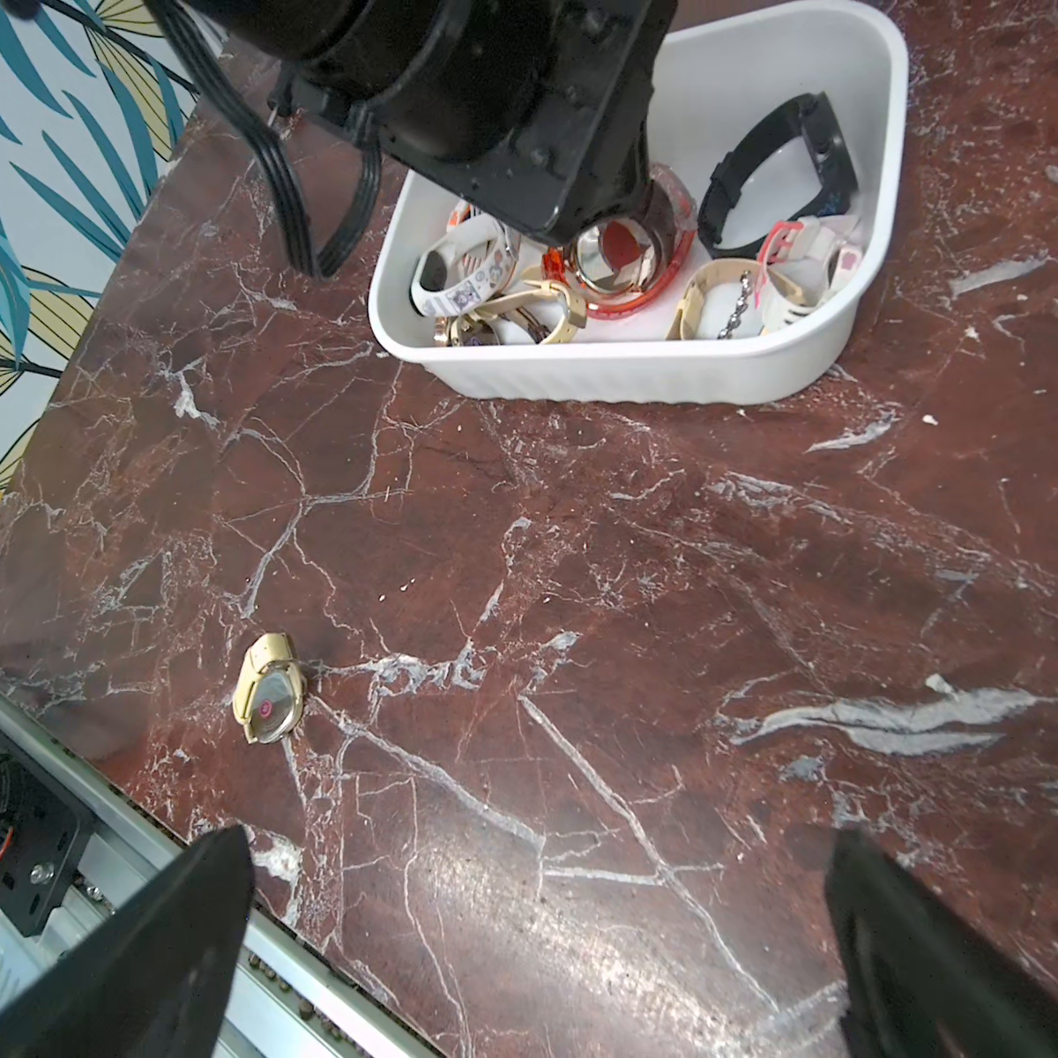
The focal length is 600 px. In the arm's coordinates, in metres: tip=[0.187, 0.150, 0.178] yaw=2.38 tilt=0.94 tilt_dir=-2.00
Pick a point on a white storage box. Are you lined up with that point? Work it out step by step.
White storage box: at (732, 68)
Where the gripper would land if lowered straight down: (701, 822)
Gap right in the image ≈ 0.056 m
Gap up in the image ≈ 0.311 m
Image right, in the arm's axes = (cos(yaw), sin(yaw)) = (cos(2.38), sin(2.38)) = (-0.724, 0.690)
Image up, in the arm's axes = (-sin(yaw), cos(yaw)) = (-0.690, -0.724)
Move = gap right * image right + gap up * image up = 0.056 * (-0.724, 0.690) + 0.311 * (-0.690, -0.724) = (-0.255, -0.187) m
New position = tip + move = (0.187, 0.150) + (-0.255, -0.187) = (-0.068, -0.037) m
Distance to move = sqrt((-0.255)^2 + (-0.187)^2) = 0.316 m
Lined up (within 0.02 m)? 0.316 >= 0.02, so no
